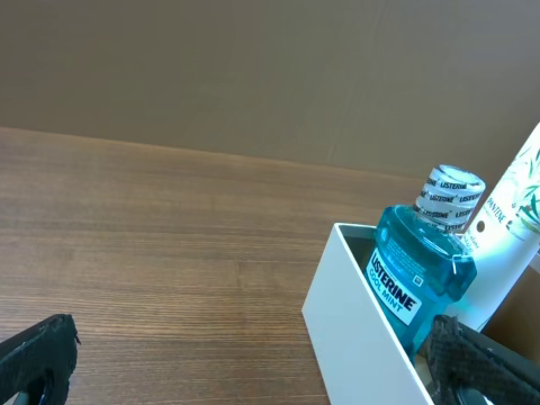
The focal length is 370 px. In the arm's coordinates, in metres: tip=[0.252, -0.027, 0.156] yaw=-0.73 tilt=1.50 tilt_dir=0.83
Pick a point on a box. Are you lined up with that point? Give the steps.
Box: pixel (369, 375)
Spot straight below the gripper: below the picture
Gap right in the picture ≈ 0.092 m
Gap up in the picture ≈ 0.071 m
Picture right, in the arm's axes = (cos(yaw), sin(yaw)) = (cos(-0.73), sin(-0.73)) = (0.745, -0.667)
Picture up, in the arm's axes = (-sin(yaw), cos(yaw)) = (0.667, 0.745)
Move = gap right × picture right + gap up × picture up = 0.092 × (0.745, -0.667) + 0.071 × (0.667, 0.745) = (0.116, -0.008) m
New position = tip + move = (0.252, -0.027) + (0.116, -0.008) = (0.368, -0.035) m
Length of the move = √(0.116² + (-0.008)²) = 0.116 m
Lined up (within 0.02 m)? 0.116 ≥ 0.02, so no
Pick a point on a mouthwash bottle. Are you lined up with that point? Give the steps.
Mouthwash bottle: pixel (422, 266)
Spot straight below the gripper: below the picture
Gap right in the picture ≈ 0.119 m
Gap up in the picture ≈ 0.115 m
Picture right, in the arm's axes = (cos(yaw), sin(yaw)) = (cos(-0.73), sin(-0.73)) = (0.745, -0.667)
Picture up, in the arm's axes = (-sin(yaw), cos(yaw)) = (0.667, 0.745)
Move = gap right × picture right + gap up × picture up = 0.119 × (0.745, -0.667) + 0.115 × (0.667, 0.745) = (0.165, 0.006) m
New position = tip + move = (0.252, -0.027) + (0.165, 0.006) = (0.417, -0.021) m
Length of the move = √(0.165² + 0.006²) = 0.165 m
Lined up (within 0.02 m)? 0.165 ≥ 0.02, so no
